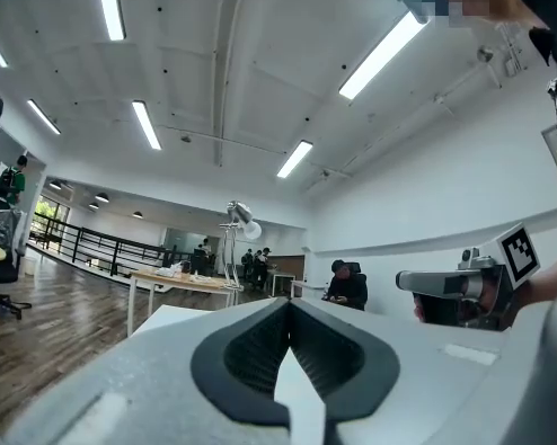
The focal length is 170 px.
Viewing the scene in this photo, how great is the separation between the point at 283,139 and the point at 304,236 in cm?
271.5

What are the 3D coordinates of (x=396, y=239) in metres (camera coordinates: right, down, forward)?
(1.831, 0.280, 2.318)

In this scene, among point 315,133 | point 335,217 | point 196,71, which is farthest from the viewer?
point 335,217

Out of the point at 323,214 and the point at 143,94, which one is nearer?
the point at 143,94

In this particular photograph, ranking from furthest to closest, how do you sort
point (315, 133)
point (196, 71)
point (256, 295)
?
point (256, 295), point (315, 133), point (196, 71)

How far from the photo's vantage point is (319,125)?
2.64 meters

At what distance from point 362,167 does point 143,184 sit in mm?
5193

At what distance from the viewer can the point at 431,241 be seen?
182.3cm

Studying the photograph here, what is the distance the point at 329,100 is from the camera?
2.13 m

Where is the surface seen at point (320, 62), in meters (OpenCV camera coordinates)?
(0.525, -2.037, 1.613)

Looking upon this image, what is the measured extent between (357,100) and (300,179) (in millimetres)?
2588

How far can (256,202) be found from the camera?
450.6 cm

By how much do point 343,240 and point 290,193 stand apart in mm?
2109

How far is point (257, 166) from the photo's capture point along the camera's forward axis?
4186 millimetres

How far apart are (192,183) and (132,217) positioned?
8.438 ft

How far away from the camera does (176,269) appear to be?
1.81 metres

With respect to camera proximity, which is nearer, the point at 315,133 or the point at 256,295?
the point at 315,133

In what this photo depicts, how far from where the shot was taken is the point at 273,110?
2.55 metres

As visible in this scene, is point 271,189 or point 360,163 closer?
point 360,163

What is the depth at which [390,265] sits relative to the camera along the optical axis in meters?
2.40

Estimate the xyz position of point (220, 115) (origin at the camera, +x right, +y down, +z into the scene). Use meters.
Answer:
(-1.048, -1.898, 2.628)

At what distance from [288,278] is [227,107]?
214.27 inches

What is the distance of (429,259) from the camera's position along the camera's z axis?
71.55 inches
